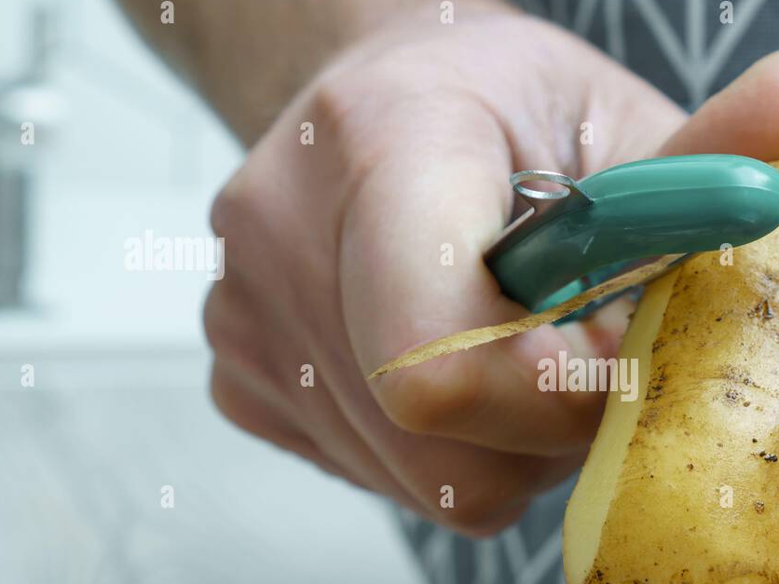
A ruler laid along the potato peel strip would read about 0.064 m.
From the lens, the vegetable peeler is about 0.297 m away.
